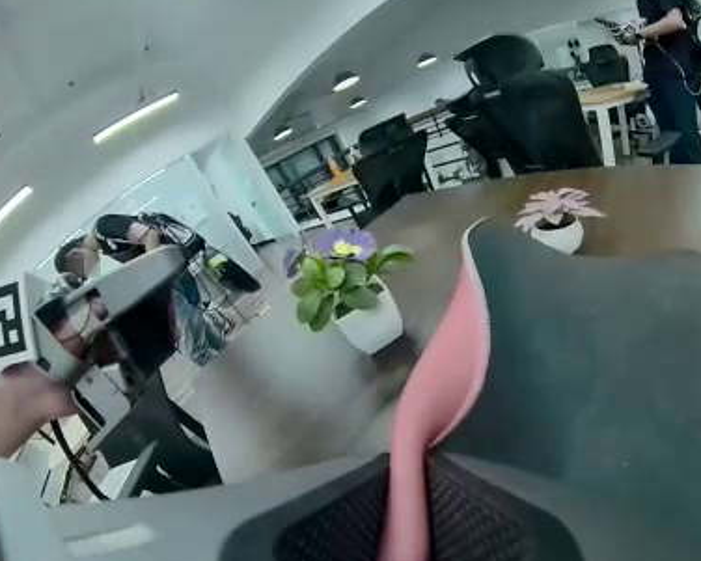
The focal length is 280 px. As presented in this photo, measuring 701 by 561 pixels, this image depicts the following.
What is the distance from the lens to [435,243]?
49.2cm

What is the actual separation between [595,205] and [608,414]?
0.387 m

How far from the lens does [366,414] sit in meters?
0.257

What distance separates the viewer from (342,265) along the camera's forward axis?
255 mm

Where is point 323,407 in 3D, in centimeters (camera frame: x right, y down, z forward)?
(-3.4, 14.1, 29.9)

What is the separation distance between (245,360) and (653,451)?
0.568m

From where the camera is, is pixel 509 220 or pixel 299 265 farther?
pixel 509 220

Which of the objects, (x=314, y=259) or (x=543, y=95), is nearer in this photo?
(x=314, y=259)

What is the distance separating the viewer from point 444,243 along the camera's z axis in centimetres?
47.3

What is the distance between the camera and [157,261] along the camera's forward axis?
0.221 metres

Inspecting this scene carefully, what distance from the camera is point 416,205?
752 mm

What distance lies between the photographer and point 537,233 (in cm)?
27.8

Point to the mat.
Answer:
[610, 364]

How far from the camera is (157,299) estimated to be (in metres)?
0.244

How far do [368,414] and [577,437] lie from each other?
19.2 cm

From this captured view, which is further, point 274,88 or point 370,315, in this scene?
point 274,88

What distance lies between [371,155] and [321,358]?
54.33 inches

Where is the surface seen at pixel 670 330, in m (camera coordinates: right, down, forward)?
(0.194, 0.026, 0.101)
